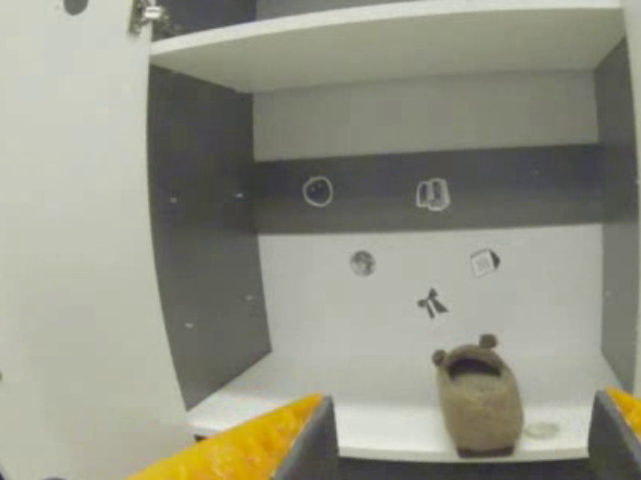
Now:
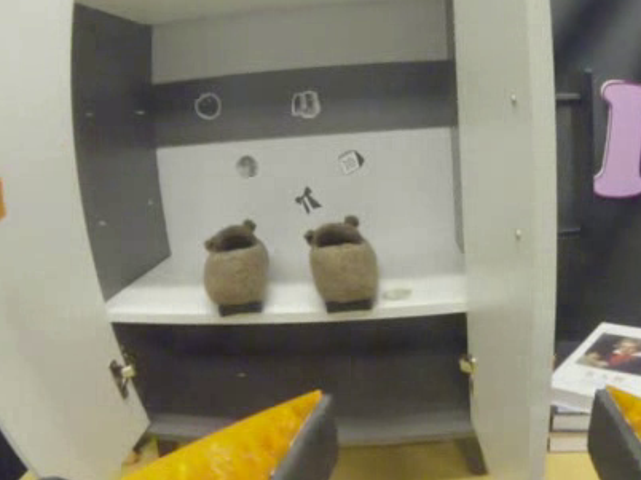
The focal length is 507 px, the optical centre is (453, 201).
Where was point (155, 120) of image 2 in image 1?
[256, 205]
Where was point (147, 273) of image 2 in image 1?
[239, 377]
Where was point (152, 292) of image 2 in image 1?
[244, 403]
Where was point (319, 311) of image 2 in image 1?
[449, 452]
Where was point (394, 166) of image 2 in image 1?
[535, 269]
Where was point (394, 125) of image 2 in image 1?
[535, 220]
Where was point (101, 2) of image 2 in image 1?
[186, 64]
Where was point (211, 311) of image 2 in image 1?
hidden
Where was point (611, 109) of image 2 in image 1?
out of view
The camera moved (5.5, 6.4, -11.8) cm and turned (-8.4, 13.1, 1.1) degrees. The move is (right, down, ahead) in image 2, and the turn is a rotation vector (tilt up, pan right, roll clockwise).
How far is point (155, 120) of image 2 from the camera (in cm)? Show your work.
Same point in image 1: (256, 205)
Lens distortion: too large to triangulate
Depth by eye ≈ 72.7 cm
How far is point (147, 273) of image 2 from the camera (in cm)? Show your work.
Same point in image 1: (239, 377)
Lens distortion: too large to triangulate
Depth by eye ≈ 66.6 cm
